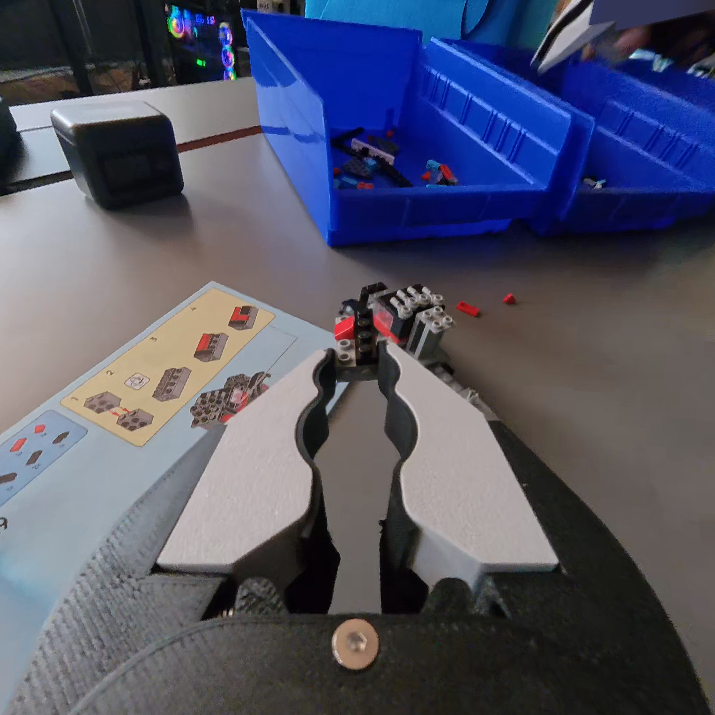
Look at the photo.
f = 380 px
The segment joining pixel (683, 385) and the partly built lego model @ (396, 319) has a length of 23 centimeters.
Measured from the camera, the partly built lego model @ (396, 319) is 21 centimeters away.
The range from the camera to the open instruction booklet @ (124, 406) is 19 centimeters.
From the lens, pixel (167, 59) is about 305 centimeters away.
